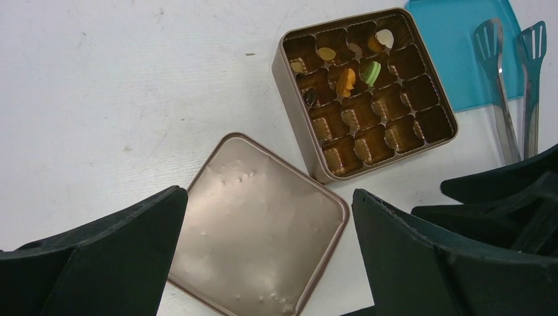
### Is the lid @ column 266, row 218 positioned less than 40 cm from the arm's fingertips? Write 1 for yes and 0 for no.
1

